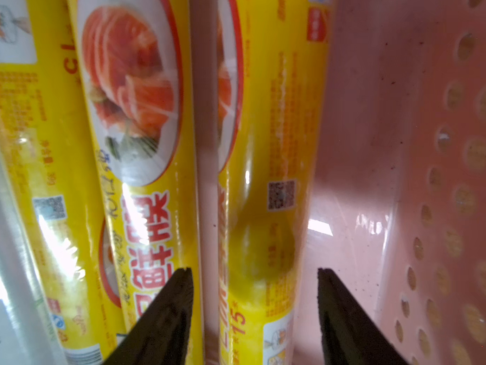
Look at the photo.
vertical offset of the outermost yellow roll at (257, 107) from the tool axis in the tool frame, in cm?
6.7 up
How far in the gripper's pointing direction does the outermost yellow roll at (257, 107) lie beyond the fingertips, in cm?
0.7
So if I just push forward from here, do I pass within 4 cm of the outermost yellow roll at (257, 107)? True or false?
False.
